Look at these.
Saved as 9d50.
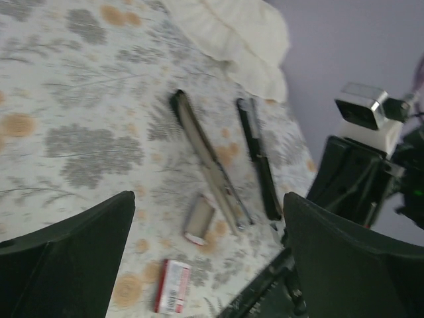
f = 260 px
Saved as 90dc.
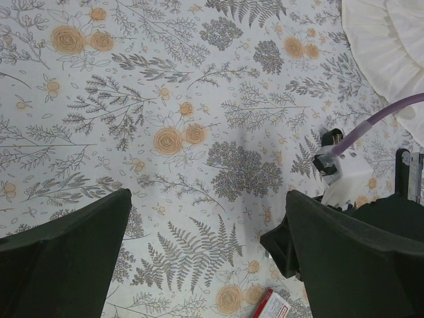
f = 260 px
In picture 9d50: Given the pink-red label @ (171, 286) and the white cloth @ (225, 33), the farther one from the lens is the white cloth.
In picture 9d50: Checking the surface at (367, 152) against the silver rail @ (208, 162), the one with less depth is the surface at (367, 152).
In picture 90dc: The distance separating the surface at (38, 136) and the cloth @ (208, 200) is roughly 22.8 centimetres.
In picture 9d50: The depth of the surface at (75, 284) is 8.6 centimetres.
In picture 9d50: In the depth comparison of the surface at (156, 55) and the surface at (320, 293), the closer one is the surface at (320, 293).
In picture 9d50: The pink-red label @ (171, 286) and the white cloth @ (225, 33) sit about 52.8 centimetres from each other.
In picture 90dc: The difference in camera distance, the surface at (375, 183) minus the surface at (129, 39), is 12.7 centimetres.
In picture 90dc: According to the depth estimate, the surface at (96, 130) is 32.8 centimetres from the camera.
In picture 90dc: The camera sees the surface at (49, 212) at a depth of 29.9 centimetres.
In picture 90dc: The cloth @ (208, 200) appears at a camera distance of 36.8 centimetres.
